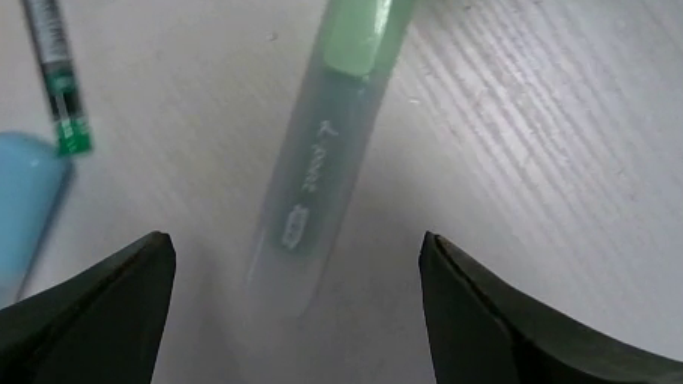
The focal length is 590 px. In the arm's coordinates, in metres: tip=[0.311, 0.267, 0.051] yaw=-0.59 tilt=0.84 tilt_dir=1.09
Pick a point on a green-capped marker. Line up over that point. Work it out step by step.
Green-capped marker: at (333, 151)
Spot straight below the gripper: (312, 232)
Error right in the picture ≈ 0.006 m
Error up in the picture ≈ 0.025 m
Picture right, in the arm's axes = (cos(yaw), sin(yaw)) = (cos(-0.59), sin(-0.59)) = (0.831, -0.556)
Picture up, in the arm's axes = (-sin(yaw), cos(yaw)) = (0.556, 0.831)
Move = error right · picture right + error up · picture up = 0.006 · (0.831, -0.556) + 0.025 · (0.556, 0.831) = (0.019, 0.017) m
Target = tip + move = (0.311, 0.267) + (0.019, 0.017) = (0.330, 0.284) m
Distance to move = √(0.019² + 0.017²) = 0.025 m
Lined up before the move (within 0.02 m)? 0.025 ≥ 0.02, so no
